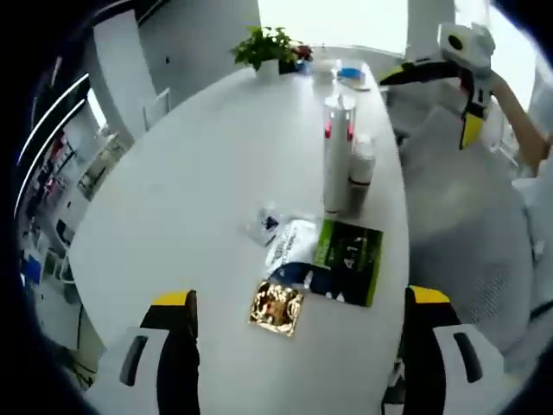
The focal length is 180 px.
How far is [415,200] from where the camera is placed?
0.961 feet

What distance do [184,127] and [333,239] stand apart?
0.713 meters

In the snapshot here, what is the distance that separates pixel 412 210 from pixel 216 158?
0.452 m

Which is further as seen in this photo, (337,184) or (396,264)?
(396,264)

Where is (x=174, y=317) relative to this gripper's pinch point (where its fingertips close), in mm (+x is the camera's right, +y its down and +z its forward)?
(-55, 0, -61)

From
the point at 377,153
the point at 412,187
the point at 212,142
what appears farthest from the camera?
the point at 212,142

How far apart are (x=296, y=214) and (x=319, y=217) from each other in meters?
0.036

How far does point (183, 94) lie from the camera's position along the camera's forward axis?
208.9 cm

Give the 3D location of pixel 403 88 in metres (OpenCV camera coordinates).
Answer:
(0.946, -1.073, 1.094)

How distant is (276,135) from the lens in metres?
0.439

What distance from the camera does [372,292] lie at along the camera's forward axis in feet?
0.700

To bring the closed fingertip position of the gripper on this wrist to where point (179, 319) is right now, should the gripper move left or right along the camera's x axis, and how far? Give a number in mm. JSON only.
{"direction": "left", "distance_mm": 52}

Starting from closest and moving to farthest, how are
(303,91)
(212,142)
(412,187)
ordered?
1. (412,187)
2. (212,142)
3. (303,91)

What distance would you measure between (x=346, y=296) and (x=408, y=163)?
31.2cm

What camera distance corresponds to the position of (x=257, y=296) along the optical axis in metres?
0.226

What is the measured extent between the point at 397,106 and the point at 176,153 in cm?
164.6

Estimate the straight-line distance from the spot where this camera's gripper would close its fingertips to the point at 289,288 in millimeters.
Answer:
117

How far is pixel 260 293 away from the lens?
229mm

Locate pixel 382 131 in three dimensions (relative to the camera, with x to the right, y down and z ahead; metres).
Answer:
(0.239, -0.220, 0.421)

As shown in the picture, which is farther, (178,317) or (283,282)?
(283,282)

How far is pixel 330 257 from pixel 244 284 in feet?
0.415

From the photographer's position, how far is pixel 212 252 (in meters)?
0.270

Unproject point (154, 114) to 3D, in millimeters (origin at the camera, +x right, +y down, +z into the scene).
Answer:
(-878, -616, 765)

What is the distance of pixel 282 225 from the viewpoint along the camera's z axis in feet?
0.942

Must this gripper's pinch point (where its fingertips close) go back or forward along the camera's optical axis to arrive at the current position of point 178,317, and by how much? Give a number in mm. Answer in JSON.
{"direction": "back", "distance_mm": 60}

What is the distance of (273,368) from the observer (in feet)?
0.550

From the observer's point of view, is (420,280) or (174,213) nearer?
(420,280)
